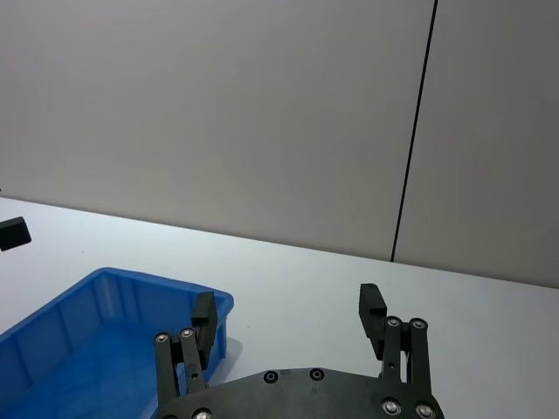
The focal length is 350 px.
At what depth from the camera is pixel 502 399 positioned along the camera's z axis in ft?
1.12

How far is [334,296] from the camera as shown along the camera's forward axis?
1.598 ft

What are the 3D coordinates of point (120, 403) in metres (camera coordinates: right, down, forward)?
(-0.149, 0.184, 0.322)

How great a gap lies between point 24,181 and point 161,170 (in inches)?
14.30

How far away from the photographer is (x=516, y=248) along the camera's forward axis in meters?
0.51

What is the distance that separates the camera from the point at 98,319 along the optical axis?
405 millimetres

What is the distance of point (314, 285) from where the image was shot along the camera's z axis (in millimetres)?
510

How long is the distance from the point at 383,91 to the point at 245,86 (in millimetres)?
211

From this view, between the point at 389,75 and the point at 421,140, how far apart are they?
0.10 metres

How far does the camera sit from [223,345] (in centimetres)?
36.7

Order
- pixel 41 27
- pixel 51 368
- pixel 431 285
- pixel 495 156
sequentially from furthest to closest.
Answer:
pixel 41 27, pixel 431 285, pixel 495 156, pixel 51 368

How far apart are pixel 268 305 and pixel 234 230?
0.22 metres

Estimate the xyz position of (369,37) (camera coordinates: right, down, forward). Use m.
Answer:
(0.126, -0.237, 0.468)

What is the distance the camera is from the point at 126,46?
574mm

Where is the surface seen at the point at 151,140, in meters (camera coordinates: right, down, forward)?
(-0.231, -0.126, 0.627)

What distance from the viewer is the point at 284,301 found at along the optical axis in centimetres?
47.4

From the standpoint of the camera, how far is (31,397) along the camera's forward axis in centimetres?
32.2

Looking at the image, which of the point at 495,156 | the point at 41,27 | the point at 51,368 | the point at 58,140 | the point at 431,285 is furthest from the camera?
the point at 58,140

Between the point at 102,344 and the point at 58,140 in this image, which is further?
the point at 58,140

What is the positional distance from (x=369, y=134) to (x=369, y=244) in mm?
186

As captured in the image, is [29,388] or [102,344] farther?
[102,344]

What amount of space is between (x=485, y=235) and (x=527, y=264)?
7.7 centimetres
